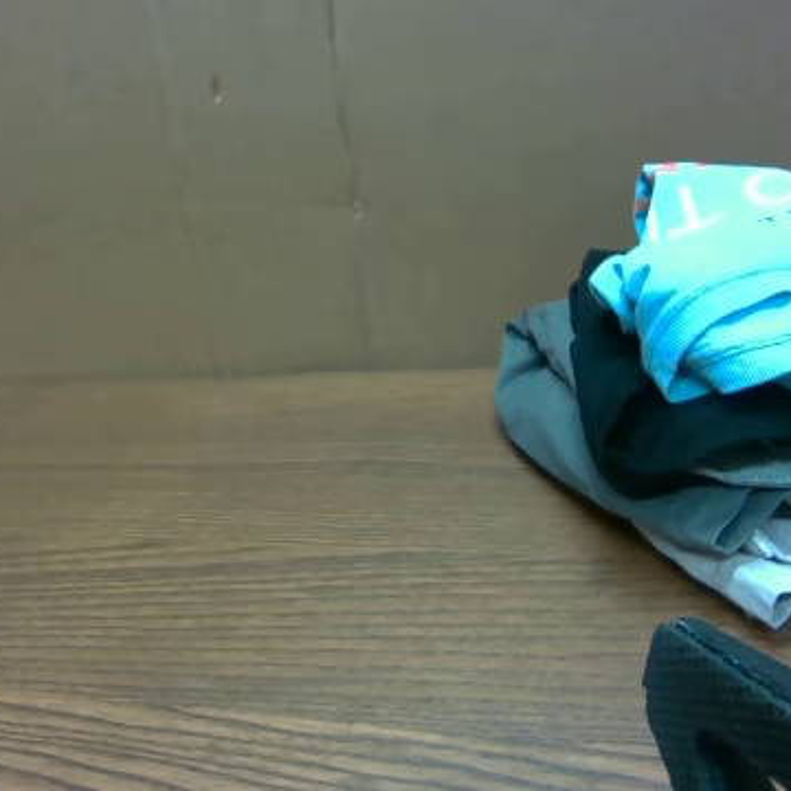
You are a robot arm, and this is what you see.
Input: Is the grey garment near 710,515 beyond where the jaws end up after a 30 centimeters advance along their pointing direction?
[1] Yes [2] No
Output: 2
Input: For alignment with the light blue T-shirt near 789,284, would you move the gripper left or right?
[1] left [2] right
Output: 2
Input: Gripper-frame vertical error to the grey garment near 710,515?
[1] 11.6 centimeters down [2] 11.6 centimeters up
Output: 1
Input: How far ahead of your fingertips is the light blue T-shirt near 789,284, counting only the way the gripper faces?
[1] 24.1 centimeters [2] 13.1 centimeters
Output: 1
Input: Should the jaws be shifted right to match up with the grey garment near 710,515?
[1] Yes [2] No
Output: 1
